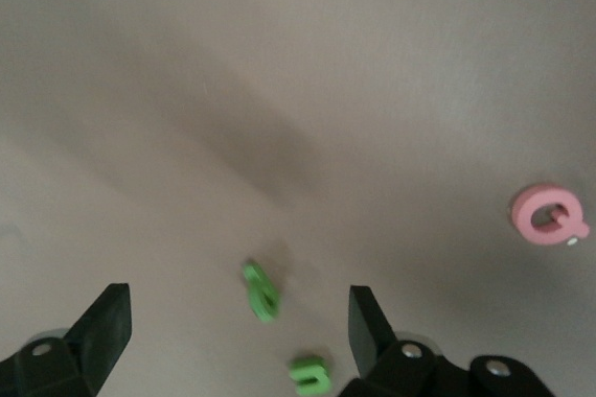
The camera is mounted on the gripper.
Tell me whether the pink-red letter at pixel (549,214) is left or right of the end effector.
right

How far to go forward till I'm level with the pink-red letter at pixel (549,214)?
59 mm

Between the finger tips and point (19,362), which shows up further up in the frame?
the finger tips

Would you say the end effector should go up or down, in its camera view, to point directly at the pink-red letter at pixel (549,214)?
up

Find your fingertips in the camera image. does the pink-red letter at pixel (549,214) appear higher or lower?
higher

